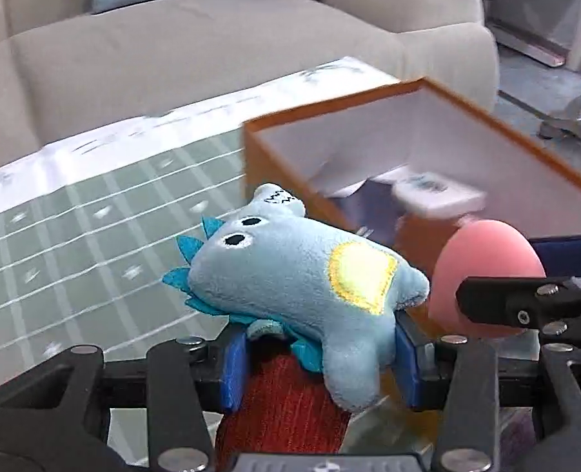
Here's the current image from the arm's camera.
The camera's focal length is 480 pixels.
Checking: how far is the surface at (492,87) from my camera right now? about 110.5 centimetres
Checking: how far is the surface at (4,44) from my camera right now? about 90.5 centimetres
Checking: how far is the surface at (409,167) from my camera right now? about 54.4 centimetres
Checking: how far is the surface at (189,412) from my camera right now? about 7.6 centimetres
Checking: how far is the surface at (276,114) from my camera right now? about 40.8 centimetres
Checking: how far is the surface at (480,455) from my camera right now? about 6.1 centimetres
